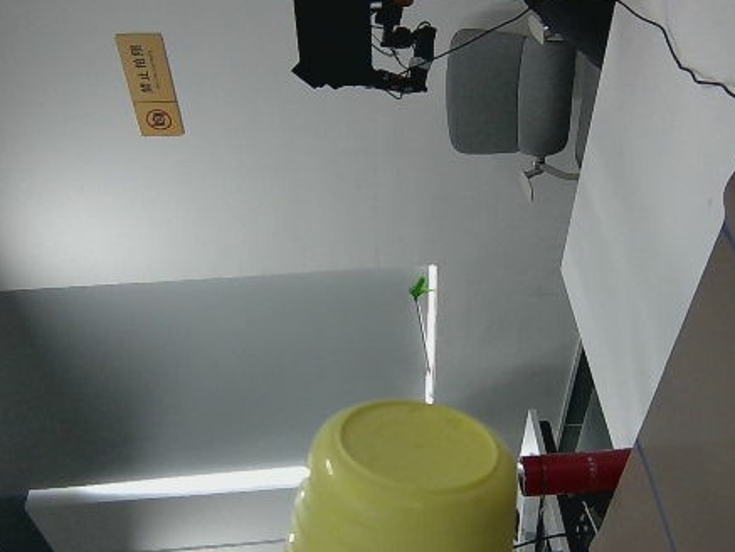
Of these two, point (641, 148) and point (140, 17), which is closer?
point (641, 148)

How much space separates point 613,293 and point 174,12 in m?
1.812

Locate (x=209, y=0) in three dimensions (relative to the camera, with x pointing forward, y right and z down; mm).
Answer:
(2545, -504, -884)

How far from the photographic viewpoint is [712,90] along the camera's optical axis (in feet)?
3.191

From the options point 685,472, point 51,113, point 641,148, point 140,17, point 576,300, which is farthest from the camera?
point 51,113

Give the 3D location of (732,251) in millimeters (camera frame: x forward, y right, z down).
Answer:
(733, 357, -24)

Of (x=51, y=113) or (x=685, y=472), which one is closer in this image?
(x=685, y=472)

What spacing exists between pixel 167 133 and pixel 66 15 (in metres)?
0.503

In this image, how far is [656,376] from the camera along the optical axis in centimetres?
121.4

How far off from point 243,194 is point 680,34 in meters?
2.221

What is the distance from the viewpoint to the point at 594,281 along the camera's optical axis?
4.950 feet

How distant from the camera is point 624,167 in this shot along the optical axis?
1.309m

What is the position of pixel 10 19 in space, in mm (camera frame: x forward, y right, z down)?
(2580, -1132, -819)

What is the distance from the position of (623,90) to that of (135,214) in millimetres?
2269

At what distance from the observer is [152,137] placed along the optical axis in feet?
9.481

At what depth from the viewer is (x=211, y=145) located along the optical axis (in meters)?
2.919

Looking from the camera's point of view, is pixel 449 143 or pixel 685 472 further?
pixel 449 143

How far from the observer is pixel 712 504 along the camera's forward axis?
817mm

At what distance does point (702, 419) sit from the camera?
32.63 inches

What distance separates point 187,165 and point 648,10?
2.124 meters

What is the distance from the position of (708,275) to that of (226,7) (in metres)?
2.137

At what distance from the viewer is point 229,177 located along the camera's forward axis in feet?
9.921

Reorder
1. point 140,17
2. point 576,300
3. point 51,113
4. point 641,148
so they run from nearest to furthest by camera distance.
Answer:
point 641,148
point 576,300
point 140,17
point 51,113
